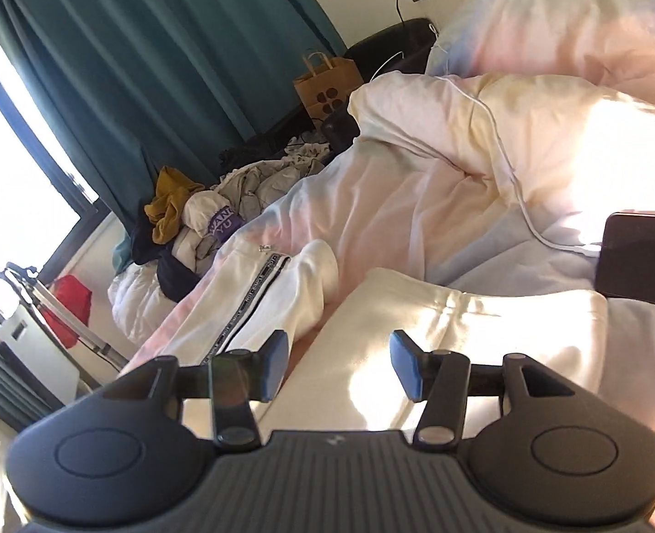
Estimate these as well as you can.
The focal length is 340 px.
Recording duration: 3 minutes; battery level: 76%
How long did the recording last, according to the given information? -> The recording lasted 3 minutes.
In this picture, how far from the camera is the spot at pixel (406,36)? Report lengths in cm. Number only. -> 107.3
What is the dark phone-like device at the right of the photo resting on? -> The bedding
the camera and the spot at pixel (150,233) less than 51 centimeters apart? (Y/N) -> N.
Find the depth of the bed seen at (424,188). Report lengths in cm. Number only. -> 38.1
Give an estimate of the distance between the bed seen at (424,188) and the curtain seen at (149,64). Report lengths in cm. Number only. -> 142.0
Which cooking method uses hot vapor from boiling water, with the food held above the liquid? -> Steaming
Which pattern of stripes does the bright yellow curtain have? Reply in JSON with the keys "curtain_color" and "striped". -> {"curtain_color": "teal", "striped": false}
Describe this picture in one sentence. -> A gripper reaches over a bed with pastel bedding and white clothing on it, with a heap of clothes, a brown paper bag, a teal curtain and a bright window behind.
